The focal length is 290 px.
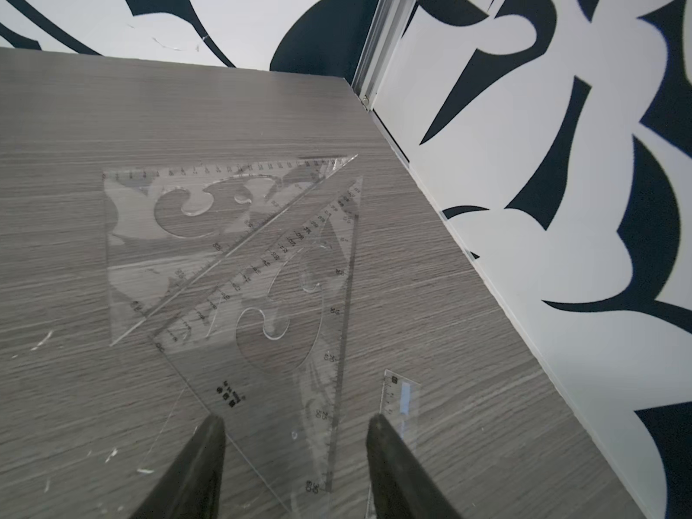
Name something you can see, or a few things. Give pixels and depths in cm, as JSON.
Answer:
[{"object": "small straight ruler", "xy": [400, 405], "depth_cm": 19.2}]

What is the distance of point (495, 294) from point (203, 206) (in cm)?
31.1

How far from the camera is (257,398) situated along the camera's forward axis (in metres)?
0.164

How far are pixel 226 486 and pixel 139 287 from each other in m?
0.122

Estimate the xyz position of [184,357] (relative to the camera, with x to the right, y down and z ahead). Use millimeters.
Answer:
(-97, 54, 161)

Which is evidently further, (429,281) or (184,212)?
(429,281)

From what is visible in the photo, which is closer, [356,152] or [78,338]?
[78,338]

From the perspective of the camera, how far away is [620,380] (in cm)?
27.3

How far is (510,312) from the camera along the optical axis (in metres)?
0.339

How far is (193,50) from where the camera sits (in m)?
0.343

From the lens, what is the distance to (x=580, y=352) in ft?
0.942

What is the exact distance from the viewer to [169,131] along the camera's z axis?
26.4cm

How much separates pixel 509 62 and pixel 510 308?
233mm

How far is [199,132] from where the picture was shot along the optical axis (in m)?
0.275

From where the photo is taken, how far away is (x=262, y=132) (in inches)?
12.17

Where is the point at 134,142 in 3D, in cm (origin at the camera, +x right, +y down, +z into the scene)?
(-19.3, -9.9, 24.0)

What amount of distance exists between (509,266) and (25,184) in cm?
43.9

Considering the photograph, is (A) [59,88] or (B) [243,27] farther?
(B) [243,27]
